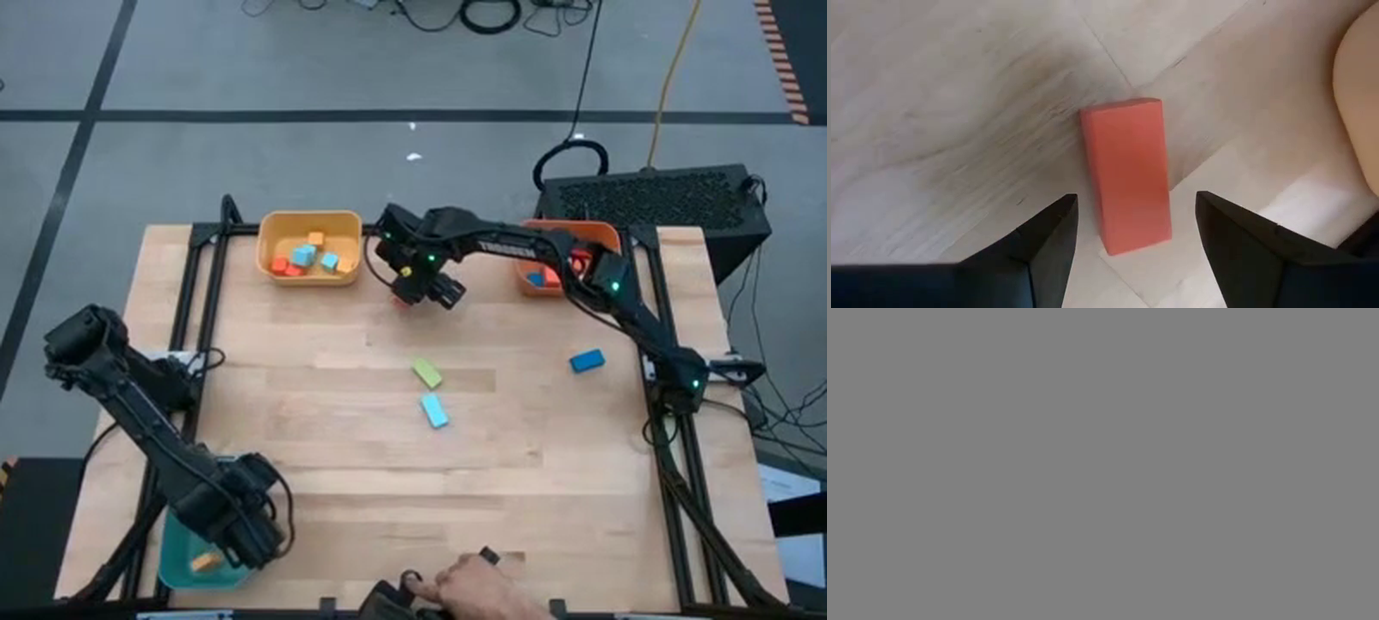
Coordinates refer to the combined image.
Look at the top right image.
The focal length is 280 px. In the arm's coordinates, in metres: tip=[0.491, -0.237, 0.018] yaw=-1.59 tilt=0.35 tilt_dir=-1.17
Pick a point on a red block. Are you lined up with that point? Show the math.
Red block: pixel (1126, 175)
Going straight down, the gripper lands at: (1132, 201)
Gap right in the image ≈ -0.003 m
Gap up in the image ≈ 0.012 m
Image right, in the arm's axes = (cos(yaw), sin(yaw)) = (cos(-1.59), sin(-1.59)) = (-0.019, -1.000)
Image up, in the arm's axes = (-sin(yaw), cos(yaw)) = (1.000, -0.019)
Move = gap right × image right + gap up × image up = -0.003 × (-0.019, -1.000) + 0.012 × (1.000, -0.019) = (0.012, 0.003) m
New position = tip + move = (0.491, -0.237) + (0.012, 0.003) = (0.503, -0.234) m
Length of the move = √(0.012² + 0.003²) = 0.012 m
Lined up (within 0.02 m)? 0.012 < 0.02, so yes
